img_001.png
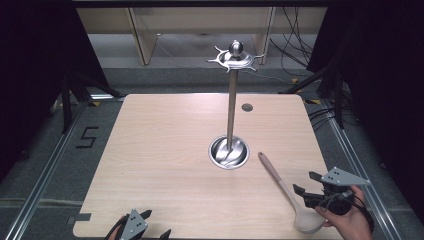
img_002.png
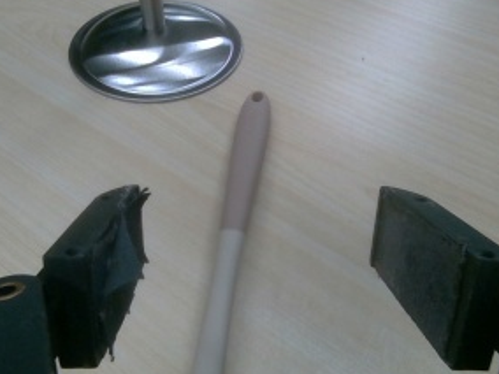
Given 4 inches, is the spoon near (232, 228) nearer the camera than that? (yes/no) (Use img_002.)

no

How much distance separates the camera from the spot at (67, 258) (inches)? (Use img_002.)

Its depth is about 2.5 inches.

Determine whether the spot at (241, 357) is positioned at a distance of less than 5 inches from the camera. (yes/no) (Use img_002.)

no

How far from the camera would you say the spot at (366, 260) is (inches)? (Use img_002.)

Around 8.7 inches.

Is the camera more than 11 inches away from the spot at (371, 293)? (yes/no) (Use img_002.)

no

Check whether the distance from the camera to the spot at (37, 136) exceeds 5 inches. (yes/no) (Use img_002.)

yes

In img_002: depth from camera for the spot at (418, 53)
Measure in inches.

About 13.2 inches.

